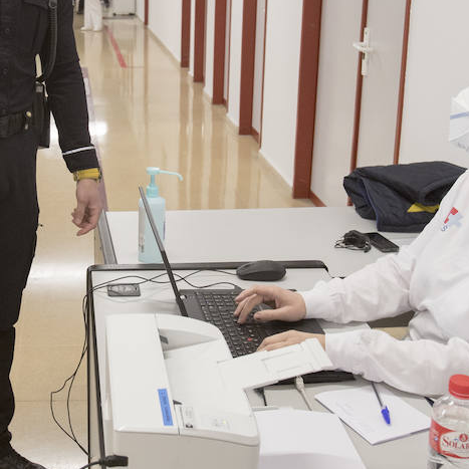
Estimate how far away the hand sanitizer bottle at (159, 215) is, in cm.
207.6
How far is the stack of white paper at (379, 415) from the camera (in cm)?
137.7
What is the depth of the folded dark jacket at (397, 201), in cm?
238.9
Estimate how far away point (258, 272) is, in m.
1.91
